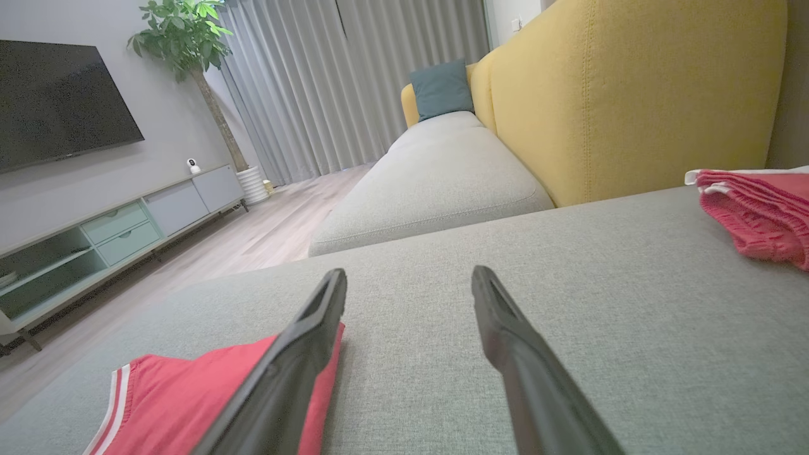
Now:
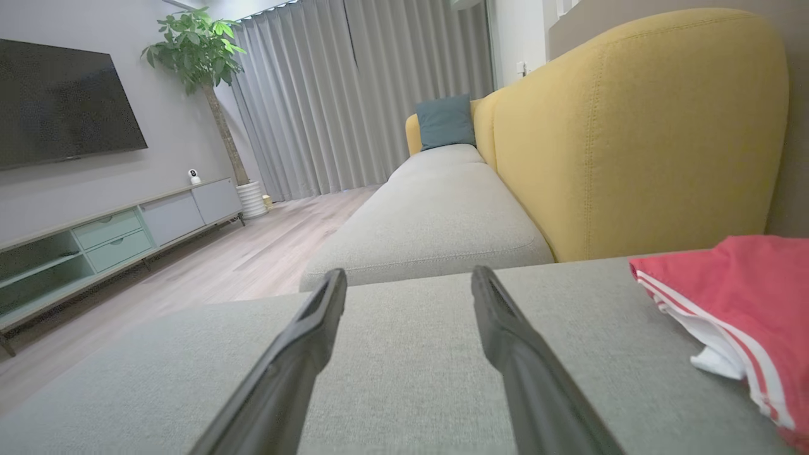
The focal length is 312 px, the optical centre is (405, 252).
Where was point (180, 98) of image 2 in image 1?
[171, 86]
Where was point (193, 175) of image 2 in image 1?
[192, 165]
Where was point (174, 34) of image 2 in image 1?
[158, 20]
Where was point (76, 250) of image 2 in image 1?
[86, 245]
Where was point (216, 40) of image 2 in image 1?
[201, 23]
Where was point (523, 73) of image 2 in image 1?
[519, 30]
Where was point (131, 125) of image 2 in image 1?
[125, 118]
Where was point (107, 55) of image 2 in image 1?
[93, 48]
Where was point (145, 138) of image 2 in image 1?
[141, 130]
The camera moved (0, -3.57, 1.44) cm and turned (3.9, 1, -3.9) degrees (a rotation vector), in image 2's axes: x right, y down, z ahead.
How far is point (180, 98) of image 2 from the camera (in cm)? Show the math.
In image 1: (171, 86)
Lens distortion: small
Without the rotation = (171, 86) rotated by (-3.9, -1, 3.9) degrees = (182, 95)
Shift in y = 95 - 98 = -3 px, too small to triangulate
Estimated depth: about 291.8 cm
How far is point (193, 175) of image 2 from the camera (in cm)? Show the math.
In image 1: (192, 165)
Lens distortion: small
Without the rotation = (192, 165) rotated by (-3.9, -1, 3.9) degrees = (194, 172)
Shift in y = 172 - 175 = -3 px, too small to triangulate
Estimated depth: about 291.8 cm
